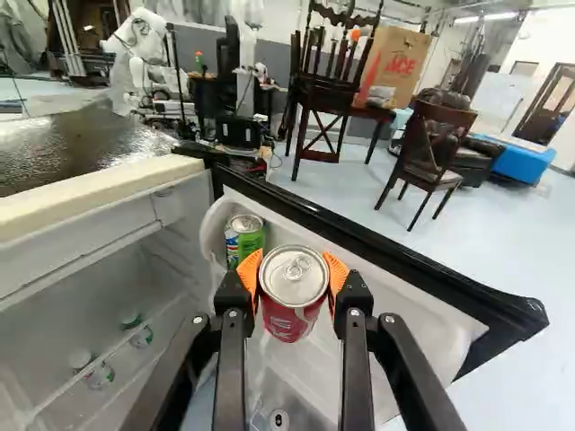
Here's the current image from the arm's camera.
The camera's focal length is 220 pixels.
[request] Before I do anything, I need to know how wide the red can at pixel x=294, y=273 is. Use cm. Roughly is fine. Write numbers in words.
[reply] four centimetres
[request] What is the depth value of the red can at pixel x=294, y=273, in cm? Roughly is fine. Write numbers in words.
[reply] sixteen centimetres
[request] Please estimate how far the red can at pixel x=294, y=273 lies from the green can at pixel x=244, y=229. Use cm. Roughly is fine. Write numbers in words.
[reply] eighteen centimetres
